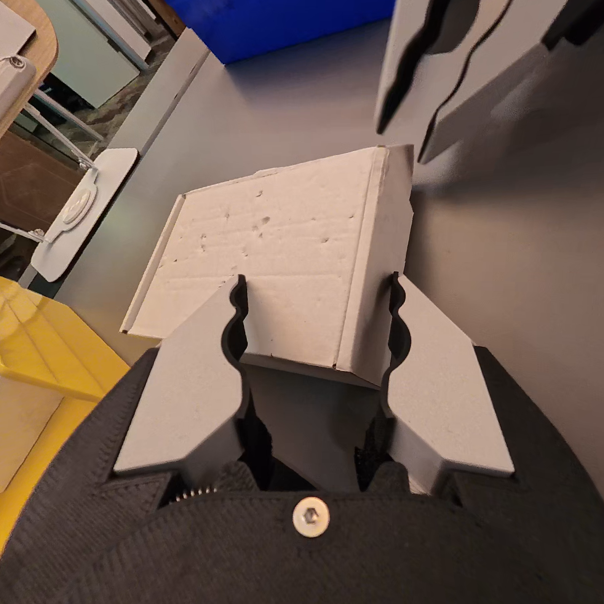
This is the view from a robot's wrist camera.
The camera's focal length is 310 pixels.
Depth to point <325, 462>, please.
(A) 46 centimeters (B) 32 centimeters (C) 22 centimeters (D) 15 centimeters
(D) 15 centimeters
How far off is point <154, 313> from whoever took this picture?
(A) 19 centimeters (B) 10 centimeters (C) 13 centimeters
(A) 19 centimeters
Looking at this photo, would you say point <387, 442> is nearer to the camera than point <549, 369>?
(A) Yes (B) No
(A) Yes
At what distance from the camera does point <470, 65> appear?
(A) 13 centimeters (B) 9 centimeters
(A) 13 centimeters
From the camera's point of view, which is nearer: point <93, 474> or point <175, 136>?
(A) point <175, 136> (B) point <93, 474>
(B) point <93, 474>
